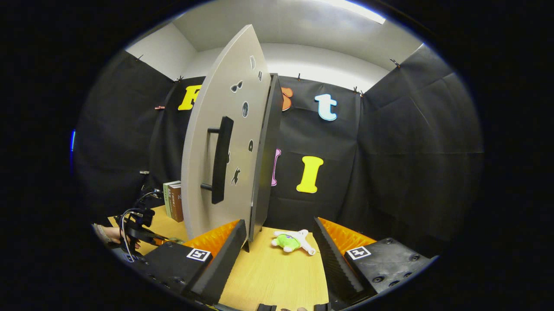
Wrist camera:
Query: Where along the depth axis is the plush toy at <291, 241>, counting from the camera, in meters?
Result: 0.587 meters
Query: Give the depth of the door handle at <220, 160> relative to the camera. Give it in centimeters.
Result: 18.6 centimeters
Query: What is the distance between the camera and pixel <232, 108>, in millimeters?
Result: 262 millimeters
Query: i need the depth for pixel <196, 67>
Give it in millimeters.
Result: 1056 millimeters
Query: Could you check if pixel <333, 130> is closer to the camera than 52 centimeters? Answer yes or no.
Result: no
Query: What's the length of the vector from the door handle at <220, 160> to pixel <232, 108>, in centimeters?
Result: 14.4 centimeters
